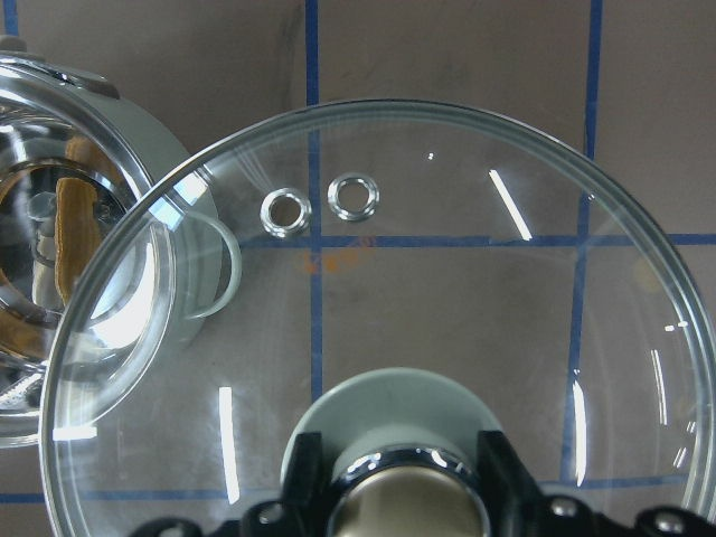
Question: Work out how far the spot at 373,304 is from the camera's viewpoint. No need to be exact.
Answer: The camera is 43 cm from the spot at 373,304.

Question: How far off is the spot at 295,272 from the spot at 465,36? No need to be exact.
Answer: It comes to 24 cm.

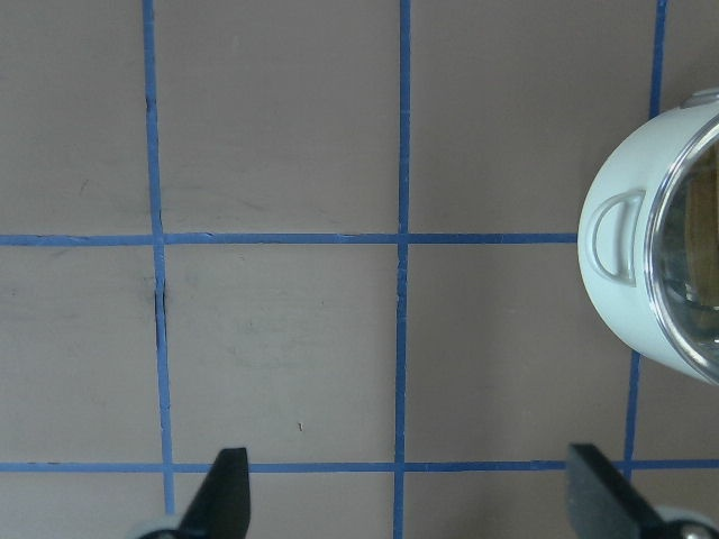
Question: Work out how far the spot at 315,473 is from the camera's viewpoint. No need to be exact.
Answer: The camera is 54 cm from the spot at 315,473.

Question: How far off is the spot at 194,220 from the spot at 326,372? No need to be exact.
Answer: It comes to 20 cm.

